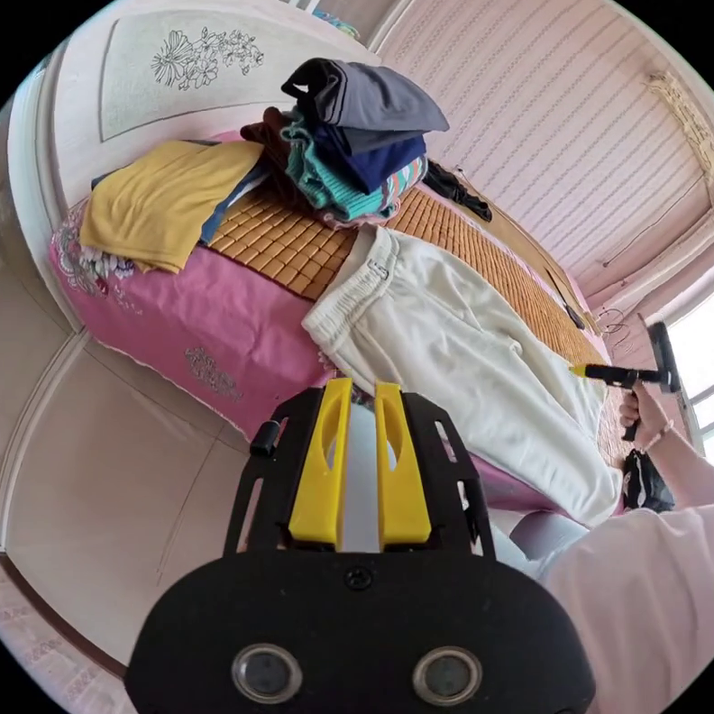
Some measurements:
**Question:** What is the depth value of the surface at (405,493) (centimetres)? Number only.
**Answer:** 6.7

**Question:** What is the Euclidean distance between the surface at (438,335) and the surface at (305,532) (centimetres)? Number only.
**Answer:** 38.6

**Question:** distance from camera to the surface at (438,335) (centimetres)? Number only.
**Answer:** 40.3

